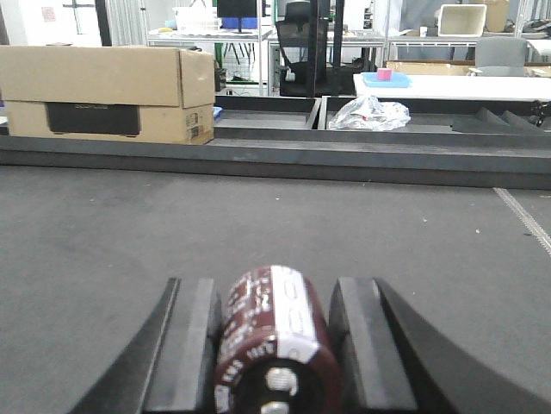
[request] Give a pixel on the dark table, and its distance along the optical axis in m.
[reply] x=130, y=234, 0.780 m
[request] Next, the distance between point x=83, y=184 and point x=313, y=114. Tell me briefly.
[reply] Measured in 3D, the distance from point x=83, y=184 to point x=313, y=114 is 0.847 m.
